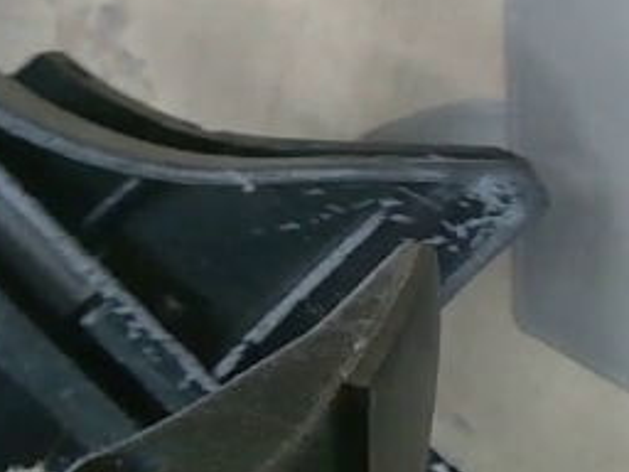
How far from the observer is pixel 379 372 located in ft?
0.328

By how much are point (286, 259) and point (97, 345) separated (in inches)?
1.59

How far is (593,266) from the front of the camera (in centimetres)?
26.2

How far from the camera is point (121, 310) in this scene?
220mm

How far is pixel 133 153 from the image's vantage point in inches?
8.66

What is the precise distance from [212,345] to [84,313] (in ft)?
0.086

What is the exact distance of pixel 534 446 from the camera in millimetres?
302

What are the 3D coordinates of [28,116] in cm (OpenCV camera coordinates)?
(-5.2, -2.3, 21.6)

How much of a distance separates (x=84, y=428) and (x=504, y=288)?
119mm

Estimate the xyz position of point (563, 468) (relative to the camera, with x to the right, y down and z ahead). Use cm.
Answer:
(6.9, 6.5, 29.4)

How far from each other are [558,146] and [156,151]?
0.316ft

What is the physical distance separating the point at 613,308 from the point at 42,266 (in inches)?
5.15

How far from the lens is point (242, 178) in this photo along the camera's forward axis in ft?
0.733

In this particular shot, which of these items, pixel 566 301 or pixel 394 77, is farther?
pixel 394 77

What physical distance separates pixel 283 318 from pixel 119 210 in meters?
0.040

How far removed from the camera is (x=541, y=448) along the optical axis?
30.0cm

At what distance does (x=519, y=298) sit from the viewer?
0.289 metres

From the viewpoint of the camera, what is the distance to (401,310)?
116mm

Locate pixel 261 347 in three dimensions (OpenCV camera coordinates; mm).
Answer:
(-10, 23, 234)
